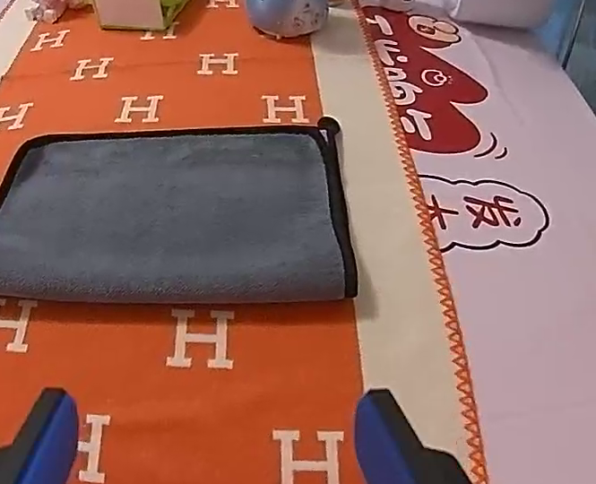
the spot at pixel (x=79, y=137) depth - 0.480 meters
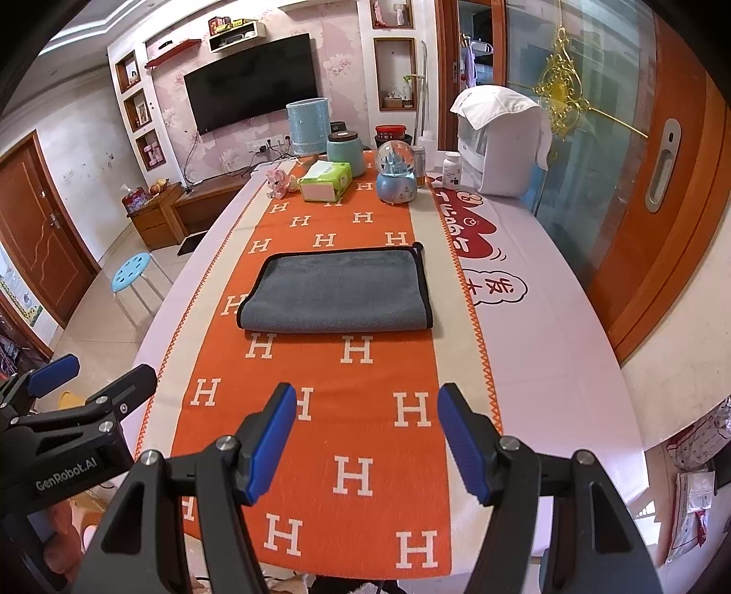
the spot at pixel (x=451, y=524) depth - 0.229 meters
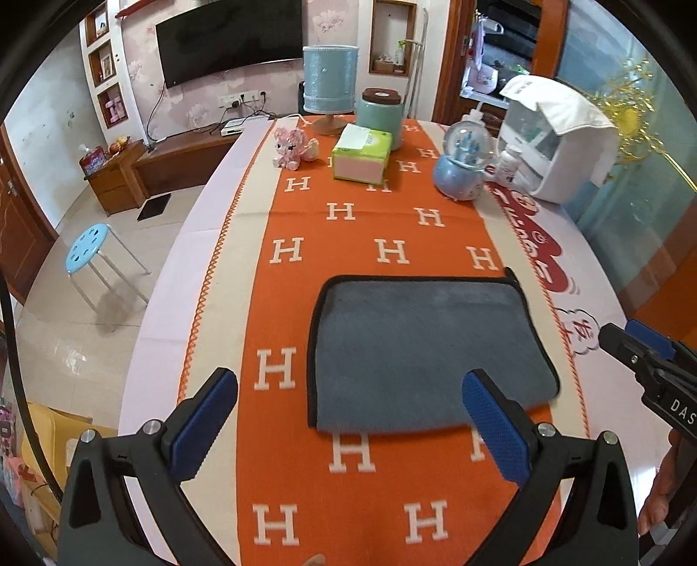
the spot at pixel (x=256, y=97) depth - 1.523 meters
